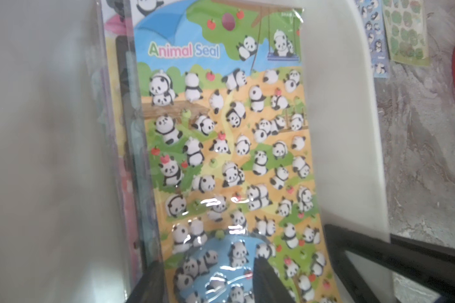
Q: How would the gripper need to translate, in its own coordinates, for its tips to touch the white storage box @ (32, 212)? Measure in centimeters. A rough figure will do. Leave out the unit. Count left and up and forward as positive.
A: [+9, +1, +2]
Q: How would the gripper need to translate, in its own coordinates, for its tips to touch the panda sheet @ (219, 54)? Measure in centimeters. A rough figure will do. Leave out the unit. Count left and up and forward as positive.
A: [+0, +8, +5]
